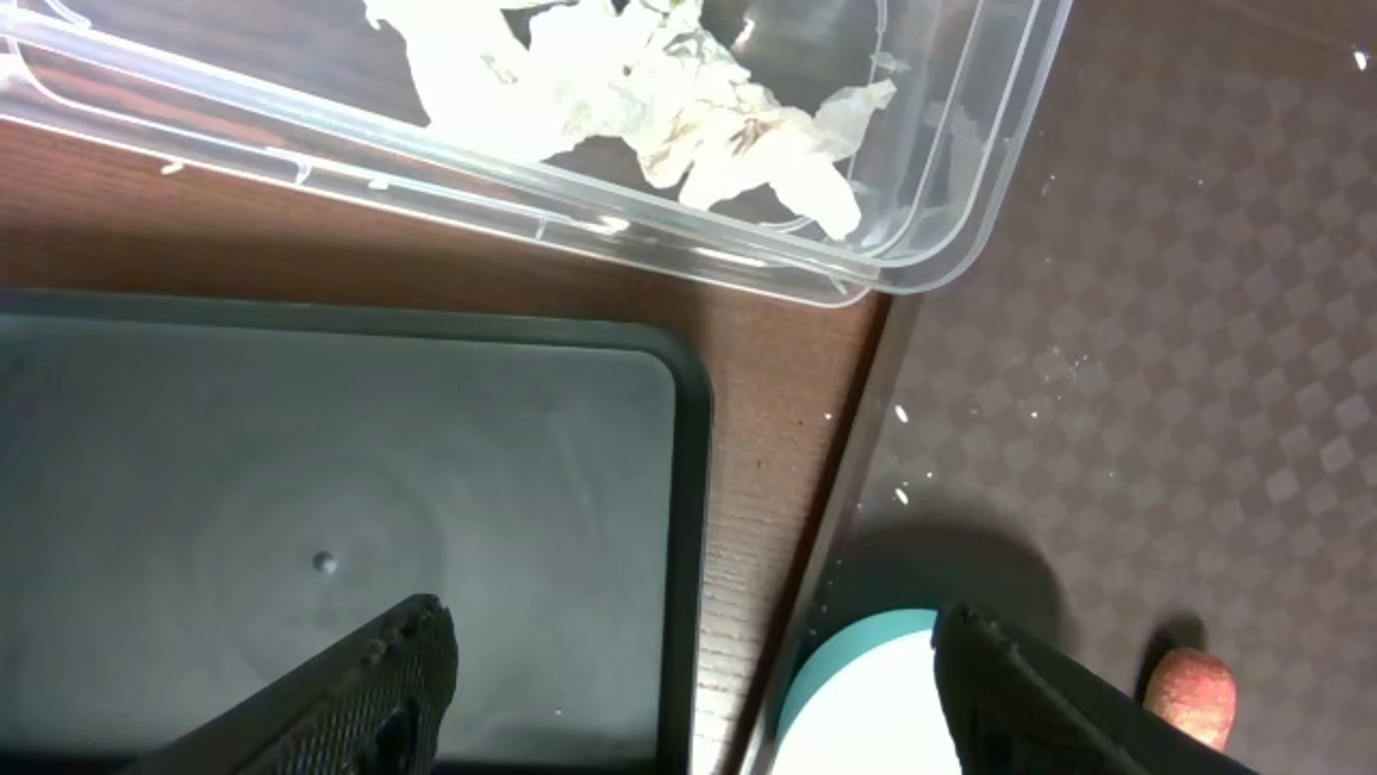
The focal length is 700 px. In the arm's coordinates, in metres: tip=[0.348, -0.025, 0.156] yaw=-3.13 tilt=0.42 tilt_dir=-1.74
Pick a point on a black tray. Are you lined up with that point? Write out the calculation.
Black tray: at (222, 427)
Where the gripper would land: (655, 462)
Offset right in the picture ≈ -0.156 m
Offset up in the picture ≈ 0.012 m
Picture right, in the arm's axes = (cos(yaw), sin(yaw)) = (cos(-3.13), sin(-3.13)) = (-1.000, -0.012)
Picture up, in the arm's axes = (-sin(yaw), cos(yaw)) = (0.012, -1.000)
Move = offset right × picture right + offset up × picture up = -0.156 × (-1.000, -0.012) + 0.012 × (0.012, -1.000) = (0.156, -0.010) m
Target = tip + move = (0.348, -0.025) + (0.156, -0.010) = (0.504, -0.035) m
Distance to move = √(0.156² + (-0.010)²) = 0.156 m
Lined up (within 0.02 m)? 0.156 ≥ 0.02, so no
